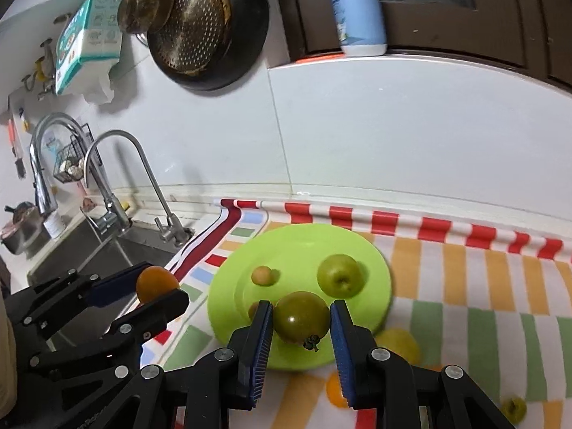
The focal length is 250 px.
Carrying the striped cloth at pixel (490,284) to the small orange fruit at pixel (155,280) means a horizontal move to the left in the frame.
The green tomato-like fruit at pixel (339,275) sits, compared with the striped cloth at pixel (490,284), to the left in the photo.
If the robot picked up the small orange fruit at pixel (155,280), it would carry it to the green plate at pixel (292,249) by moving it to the right in the frame.
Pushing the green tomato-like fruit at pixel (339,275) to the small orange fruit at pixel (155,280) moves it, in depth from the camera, closer
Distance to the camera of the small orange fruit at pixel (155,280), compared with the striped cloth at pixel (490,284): closer.
